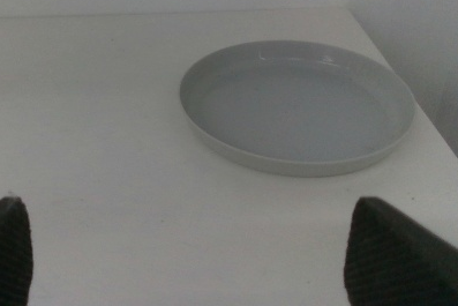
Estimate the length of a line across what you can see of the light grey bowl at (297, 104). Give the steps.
Real size ≈ 17.9 cm
Edge pixels: (179, 97), (412, 120)
Size in the image = √((412 - 179)² + (120 - 97)²) = 234 px
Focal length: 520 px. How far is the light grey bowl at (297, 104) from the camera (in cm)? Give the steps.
Depth = focal length × real size / size in the image = 520 × 17.9 / 234 = 39.8 cm
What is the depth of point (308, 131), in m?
0.407
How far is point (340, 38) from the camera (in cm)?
55.1
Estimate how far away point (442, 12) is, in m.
0.620
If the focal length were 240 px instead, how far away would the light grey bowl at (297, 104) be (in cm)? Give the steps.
Depth = focal length × real size / size in the image = 240 × 17.9 / 234 = 18.4 cm
